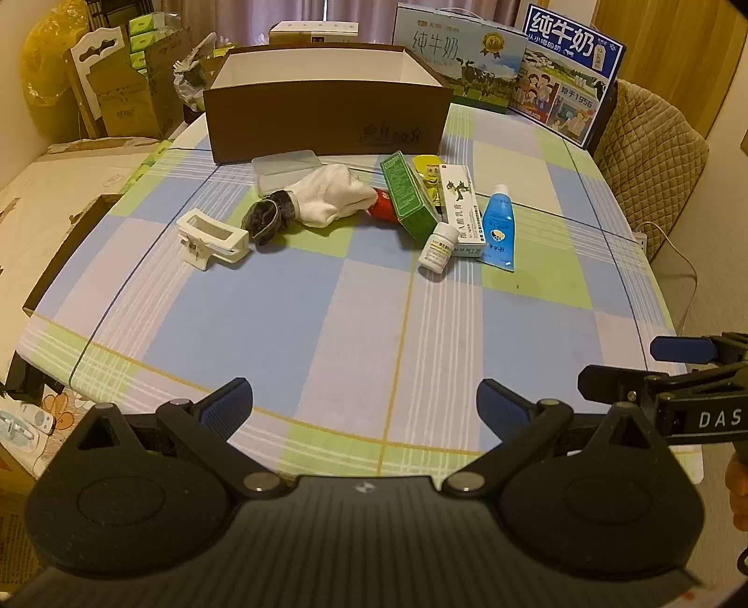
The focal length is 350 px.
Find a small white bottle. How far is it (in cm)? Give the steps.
Position in the image: (435, 256)
Endpoints: (429, 269), (450, 224)
Apparent span = √((450 − 429)² + (269 − 224)²) = 50 px
True span ≈ 5.1 cm
Depth = focal length × true span / apparent span = 350 × 5.1 / 50 = 35.7 cm
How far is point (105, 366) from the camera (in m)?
0.25
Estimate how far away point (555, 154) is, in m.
0.58
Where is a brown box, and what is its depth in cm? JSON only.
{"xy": [326, 97], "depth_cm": 40.0}
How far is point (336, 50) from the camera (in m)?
0.54
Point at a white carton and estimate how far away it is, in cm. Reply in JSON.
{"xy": [458, 193], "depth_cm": 38.5}
